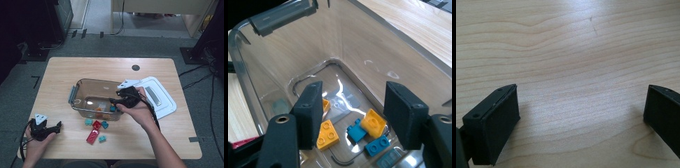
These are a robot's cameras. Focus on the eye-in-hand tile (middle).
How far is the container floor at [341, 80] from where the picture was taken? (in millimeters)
about 287 millimeters
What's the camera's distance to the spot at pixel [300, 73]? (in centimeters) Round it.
about 30 centimeters
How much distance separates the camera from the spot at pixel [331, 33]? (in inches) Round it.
about 11 inches
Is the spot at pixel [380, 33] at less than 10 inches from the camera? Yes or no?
yes
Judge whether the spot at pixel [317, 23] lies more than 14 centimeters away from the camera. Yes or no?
yes
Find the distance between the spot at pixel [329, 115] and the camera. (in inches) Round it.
about 10 inches
